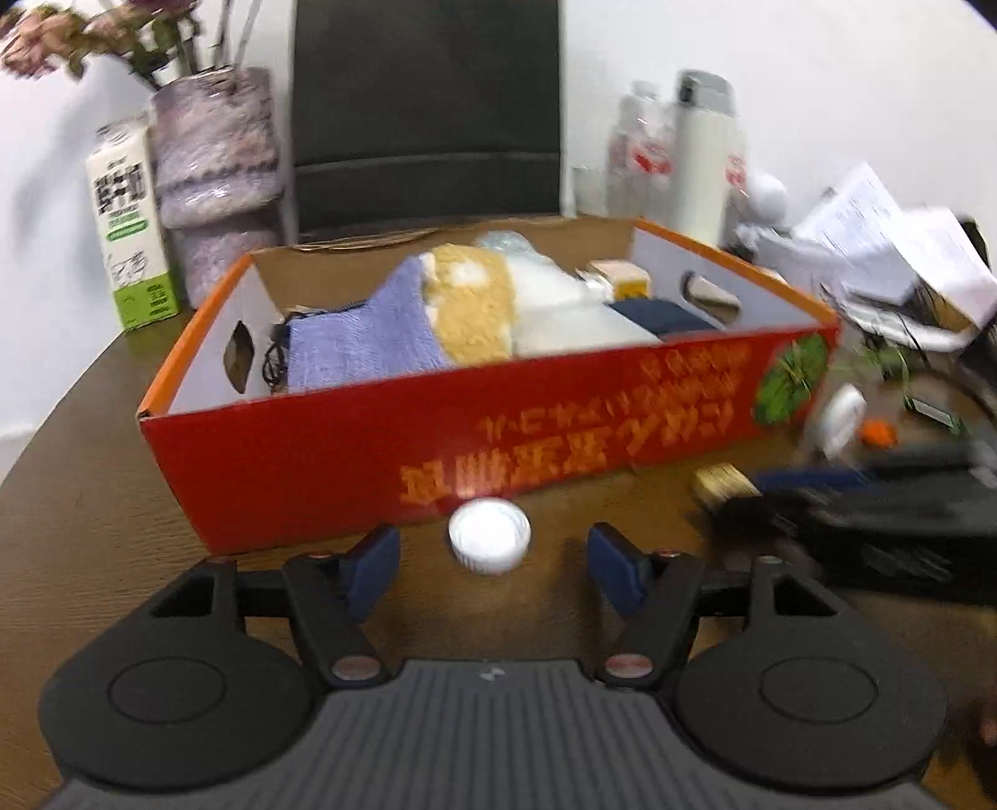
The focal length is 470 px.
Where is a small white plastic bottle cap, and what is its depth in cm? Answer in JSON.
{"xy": [490, 529], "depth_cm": 17.0}
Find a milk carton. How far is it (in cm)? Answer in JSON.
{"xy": [129, 178], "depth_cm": 30.9}
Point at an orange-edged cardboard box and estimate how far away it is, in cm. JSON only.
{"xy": [261, 468], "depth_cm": 14.2}
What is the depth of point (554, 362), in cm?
15.3
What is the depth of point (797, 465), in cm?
20.9
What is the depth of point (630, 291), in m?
0.35
